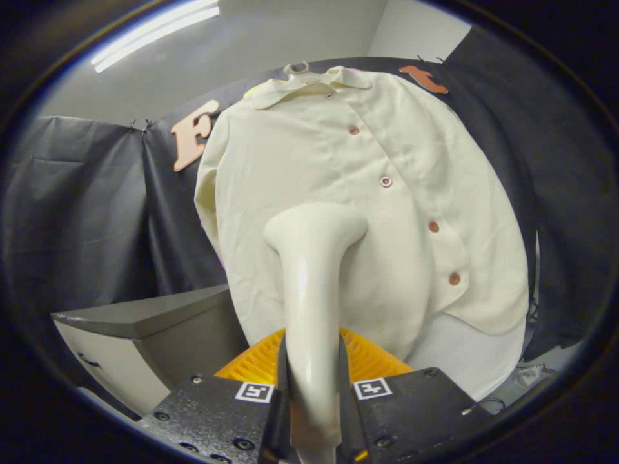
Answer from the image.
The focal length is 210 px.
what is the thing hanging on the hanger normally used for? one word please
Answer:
wearing
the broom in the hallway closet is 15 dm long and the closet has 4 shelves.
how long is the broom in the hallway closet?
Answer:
15 dm
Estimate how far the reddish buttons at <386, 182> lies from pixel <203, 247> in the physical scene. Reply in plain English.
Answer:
Pixel <203, 247> and the reddish buttons at <386, 182> are 63.5 cm apart.
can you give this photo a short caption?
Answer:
robot gripper facing a hanging cream garment
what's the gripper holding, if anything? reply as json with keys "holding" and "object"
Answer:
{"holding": true, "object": "smooth white tool with a flared head"}
